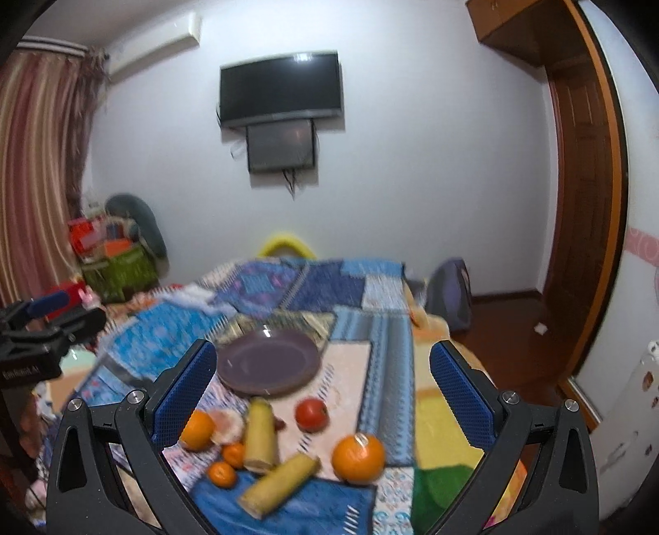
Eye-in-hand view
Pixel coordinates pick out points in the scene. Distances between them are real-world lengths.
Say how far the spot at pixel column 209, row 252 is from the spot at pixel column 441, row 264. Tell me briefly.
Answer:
Roughly 5 ft in a straight line.
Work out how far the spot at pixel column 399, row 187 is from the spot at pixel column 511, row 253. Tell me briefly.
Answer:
About 3 ft apart.
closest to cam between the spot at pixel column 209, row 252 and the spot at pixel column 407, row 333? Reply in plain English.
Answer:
The spot at pixel column 407, row 333, by the look of it.
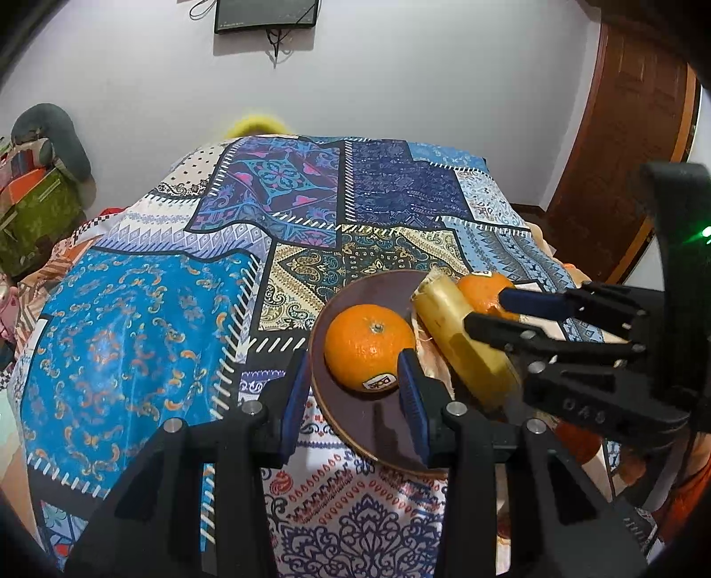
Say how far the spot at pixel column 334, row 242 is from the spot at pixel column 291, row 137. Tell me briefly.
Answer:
Roughly 1 ft in a straight line.
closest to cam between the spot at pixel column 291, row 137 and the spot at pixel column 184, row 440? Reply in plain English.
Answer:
The spot at pixel column 184, row 440, by the look of it.
